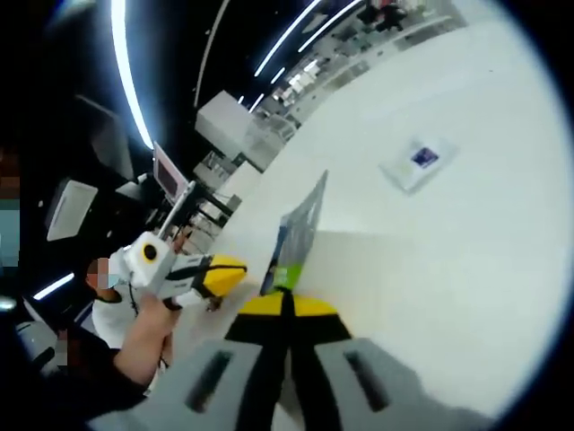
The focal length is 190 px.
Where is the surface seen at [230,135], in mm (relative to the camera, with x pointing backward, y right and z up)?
(-4198, -1347, 1892)

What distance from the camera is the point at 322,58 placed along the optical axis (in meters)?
3.504

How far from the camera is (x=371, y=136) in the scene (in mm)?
228

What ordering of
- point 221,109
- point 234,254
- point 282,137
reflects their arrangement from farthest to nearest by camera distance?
point 221,109
point 282,137
point 234,254

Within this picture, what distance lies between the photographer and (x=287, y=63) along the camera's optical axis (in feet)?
12.267

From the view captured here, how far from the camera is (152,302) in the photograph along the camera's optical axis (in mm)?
210

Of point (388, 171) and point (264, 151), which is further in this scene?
point (264, 151)

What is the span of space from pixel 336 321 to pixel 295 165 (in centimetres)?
37.7

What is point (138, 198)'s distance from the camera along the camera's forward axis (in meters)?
1.180

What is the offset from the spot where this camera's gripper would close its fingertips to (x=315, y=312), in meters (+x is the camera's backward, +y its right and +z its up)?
(0.042, 0.003, 0.004)

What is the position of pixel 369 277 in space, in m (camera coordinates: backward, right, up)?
(-0.111, 0.056, -0.043)

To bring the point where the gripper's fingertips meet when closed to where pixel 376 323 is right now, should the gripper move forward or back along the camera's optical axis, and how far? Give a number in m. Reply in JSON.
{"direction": "back", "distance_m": 0.042}

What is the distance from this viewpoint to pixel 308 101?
233.5cm

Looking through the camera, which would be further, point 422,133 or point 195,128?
point 195,128

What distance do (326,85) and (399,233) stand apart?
2.758 meters

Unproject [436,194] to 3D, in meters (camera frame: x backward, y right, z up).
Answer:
(-0.102, 0.107, 0.013)

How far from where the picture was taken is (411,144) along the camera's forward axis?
153 millimetres

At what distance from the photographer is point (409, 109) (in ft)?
0.617

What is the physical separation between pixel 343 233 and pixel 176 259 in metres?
0.235

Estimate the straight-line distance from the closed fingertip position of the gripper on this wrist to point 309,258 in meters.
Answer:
0.049

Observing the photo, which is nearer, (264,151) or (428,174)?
(428,174)

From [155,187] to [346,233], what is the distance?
5.458 ft

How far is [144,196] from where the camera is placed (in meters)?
1.242

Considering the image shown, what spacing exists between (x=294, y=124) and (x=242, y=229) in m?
3.052

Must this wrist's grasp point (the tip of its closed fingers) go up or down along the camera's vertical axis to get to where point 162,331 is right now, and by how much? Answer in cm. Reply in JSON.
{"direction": "down", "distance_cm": 14.5}

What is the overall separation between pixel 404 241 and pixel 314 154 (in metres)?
0.293

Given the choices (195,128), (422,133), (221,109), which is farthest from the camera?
(195,128)
